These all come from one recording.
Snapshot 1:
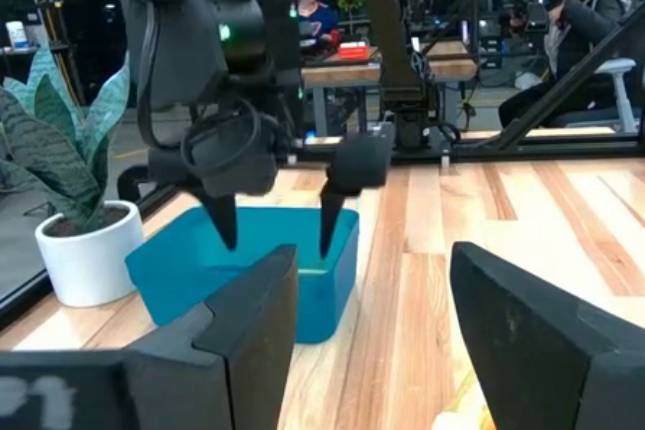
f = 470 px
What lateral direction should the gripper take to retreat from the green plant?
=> right
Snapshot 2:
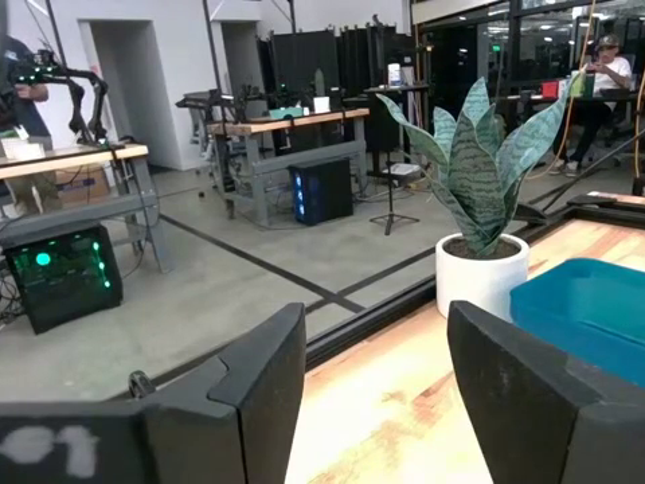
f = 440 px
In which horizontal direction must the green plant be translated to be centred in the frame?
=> left
